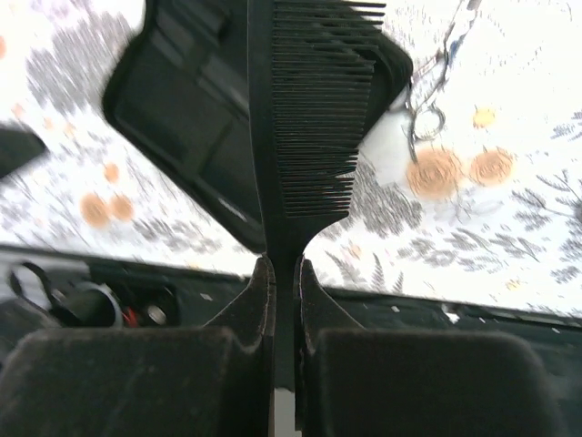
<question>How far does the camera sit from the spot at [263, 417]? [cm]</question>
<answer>The spot at [263, 417] is at a depth of 6.6 centimetres.</answer>
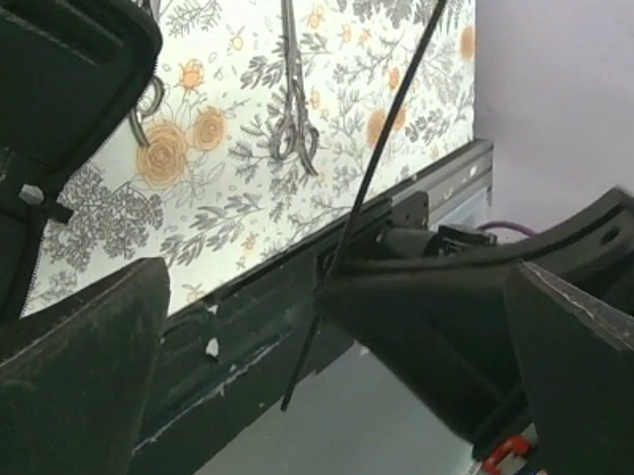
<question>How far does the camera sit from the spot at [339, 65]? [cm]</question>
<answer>The spot at [339, 65] is at a depth of 52.3 centimetres.</answer>
